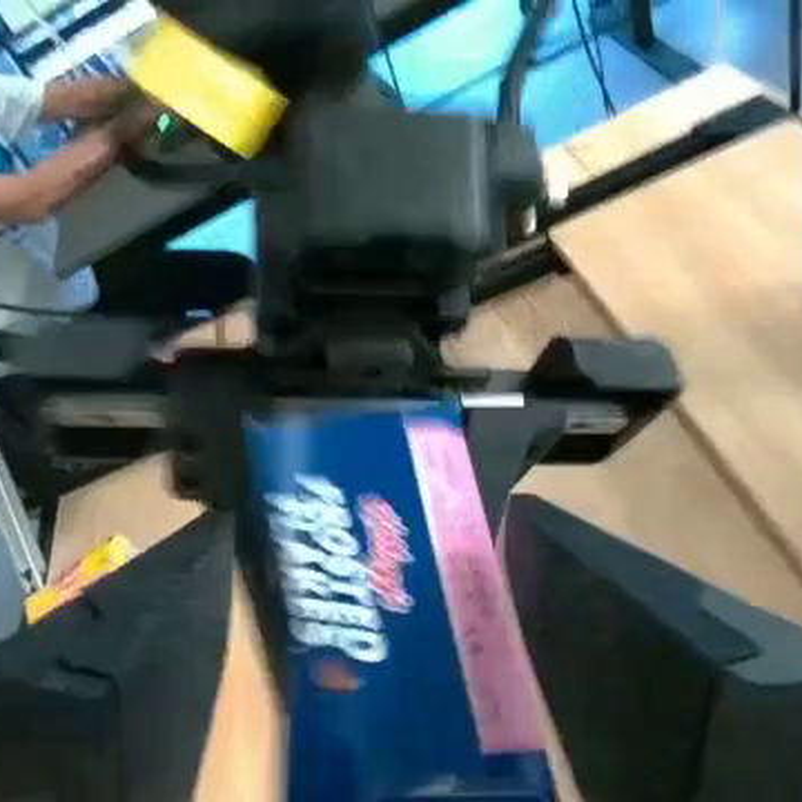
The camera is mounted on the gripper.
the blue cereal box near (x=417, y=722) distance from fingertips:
28mm
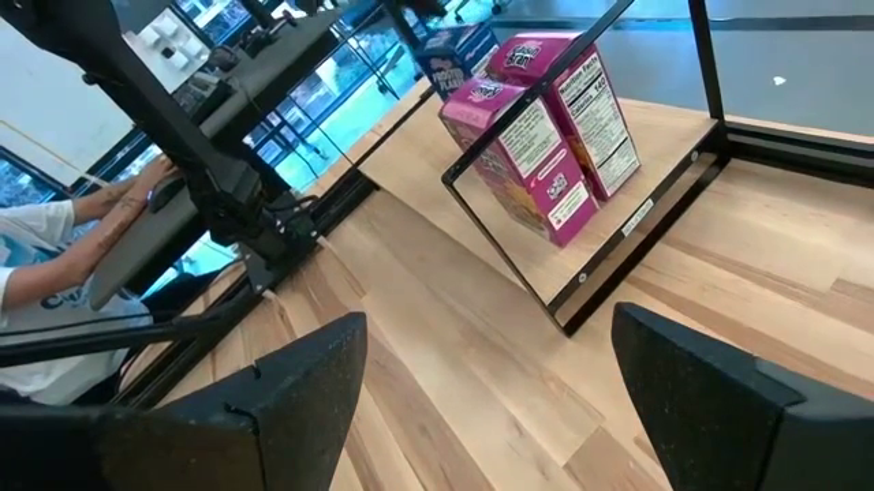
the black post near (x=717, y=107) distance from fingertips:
316mm
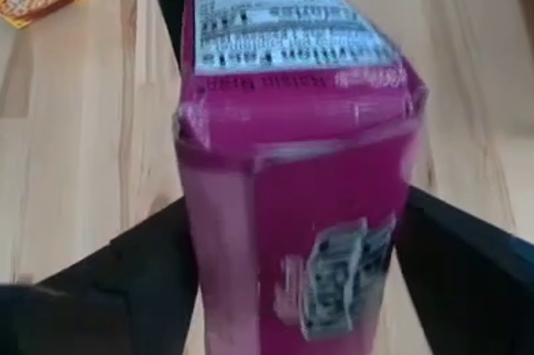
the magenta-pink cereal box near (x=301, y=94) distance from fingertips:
51mm
